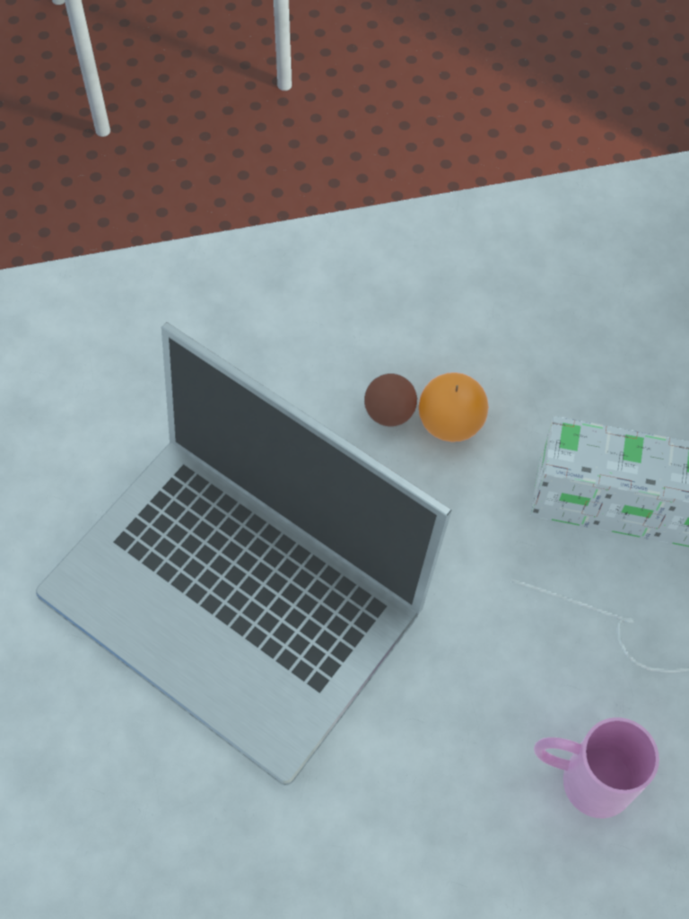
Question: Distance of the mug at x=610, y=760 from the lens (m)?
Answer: Approximately 1.20 m.

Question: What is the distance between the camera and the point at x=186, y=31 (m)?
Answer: Approximately 2.66 m.

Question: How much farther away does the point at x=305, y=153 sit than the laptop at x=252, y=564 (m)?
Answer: Approximately 1.23 m.

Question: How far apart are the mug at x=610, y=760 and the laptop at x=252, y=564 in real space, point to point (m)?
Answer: Approximately 0.40 m.

